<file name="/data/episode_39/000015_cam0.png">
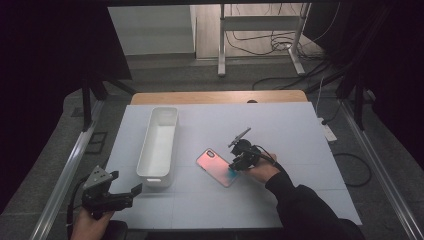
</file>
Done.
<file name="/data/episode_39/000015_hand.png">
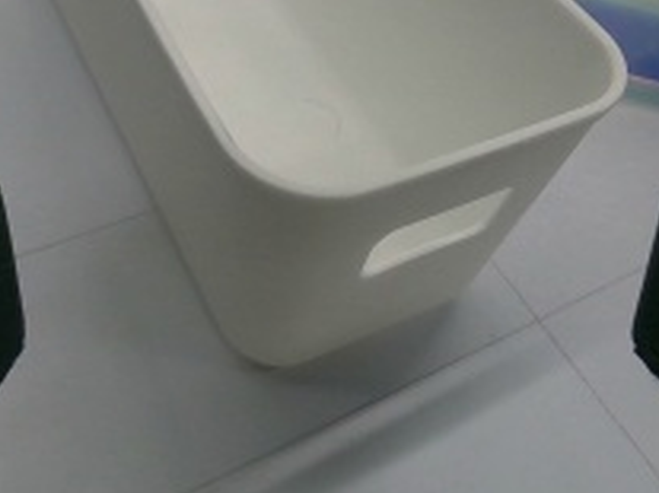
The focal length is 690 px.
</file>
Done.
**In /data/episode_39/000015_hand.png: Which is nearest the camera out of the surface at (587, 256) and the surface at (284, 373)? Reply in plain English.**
The closer one is the surface at (284, 373).

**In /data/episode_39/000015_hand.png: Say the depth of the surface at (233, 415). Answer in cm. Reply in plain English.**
Around 20.0 cm.

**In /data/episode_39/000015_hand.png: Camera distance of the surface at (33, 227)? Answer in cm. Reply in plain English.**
About 22.5 cm from the camera.

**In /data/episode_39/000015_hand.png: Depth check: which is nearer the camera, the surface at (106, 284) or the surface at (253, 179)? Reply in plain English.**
Should be the surface at (253, 179).

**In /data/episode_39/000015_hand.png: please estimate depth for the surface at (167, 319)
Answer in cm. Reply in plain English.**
The surface at (167, 319) sits about 21.4 cm away.

